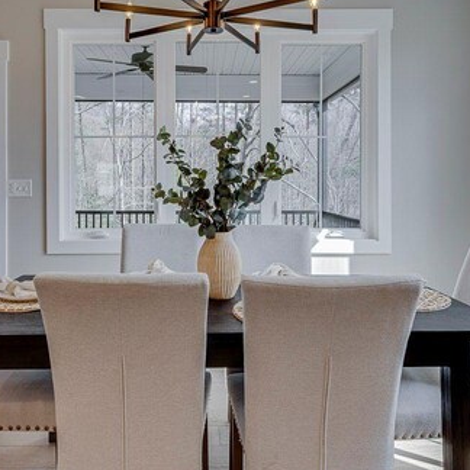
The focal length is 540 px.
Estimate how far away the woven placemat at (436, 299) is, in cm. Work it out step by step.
Opposite edges: (418, 299), (452, 299)
Physical size ≈ 11.7 cm
Size in pixels = 452 - 418 = 34 px
Depth = focal length · physical size / size in pixels = 540 · 11.7 / 34 = 185.8 cm
